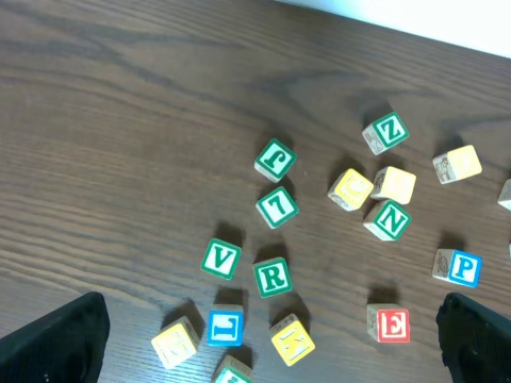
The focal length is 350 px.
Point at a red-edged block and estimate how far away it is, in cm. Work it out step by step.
Pixel: (386, 315)
Edges: (367, 323), (409, 323)
Size in the image = 409 - 367 = 42 px
Actual size ≈ 3.8 cm
Depth = focal length · actual size / size in the image = 350 · 3.8 / 42 = 31.7 cm
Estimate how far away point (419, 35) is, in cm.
40.0
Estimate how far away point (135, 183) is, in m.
0.352
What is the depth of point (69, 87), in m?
0.361
